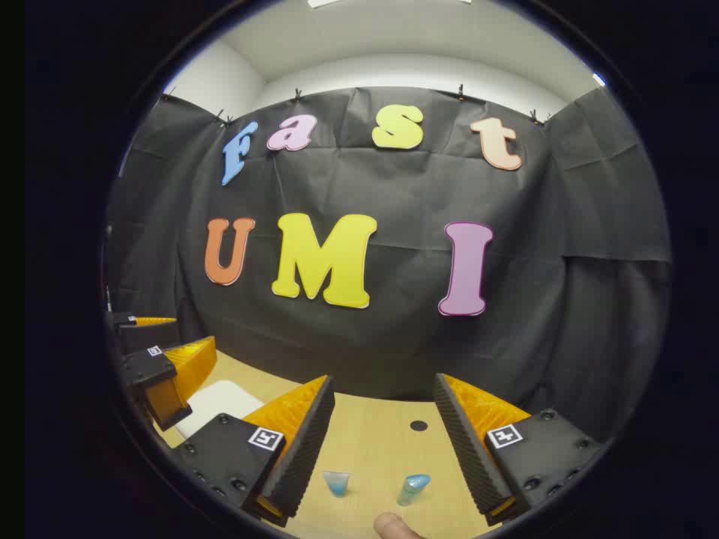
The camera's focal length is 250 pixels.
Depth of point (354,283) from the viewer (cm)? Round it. roughly 73 centimeters
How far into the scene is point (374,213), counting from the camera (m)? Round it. roughly 0.72 meters
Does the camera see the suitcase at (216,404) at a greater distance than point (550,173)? nope
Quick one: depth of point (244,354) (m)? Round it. roughly 0.86 meters
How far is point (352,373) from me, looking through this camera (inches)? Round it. roughly 30 inches
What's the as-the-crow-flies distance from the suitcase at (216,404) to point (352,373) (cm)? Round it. roughly 49 centimeters
